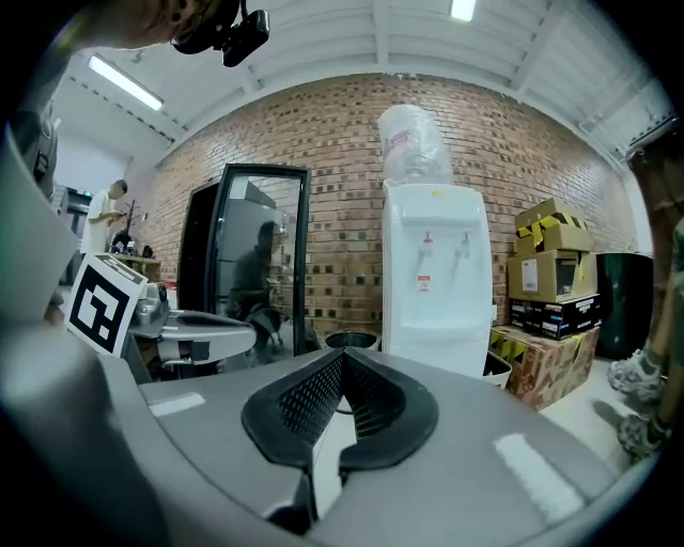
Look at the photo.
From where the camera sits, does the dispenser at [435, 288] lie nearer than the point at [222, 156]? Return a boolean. true
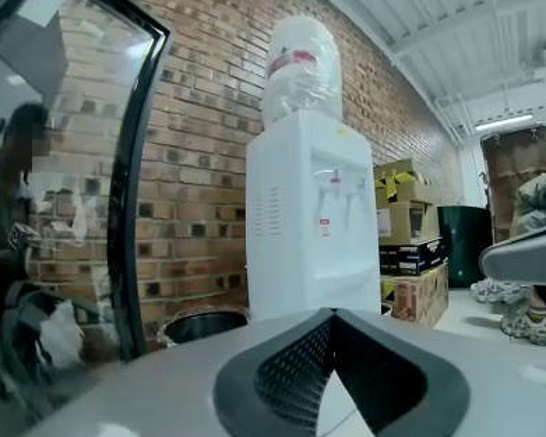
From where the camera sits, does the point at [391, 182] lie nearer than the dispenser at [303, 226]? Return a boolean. false
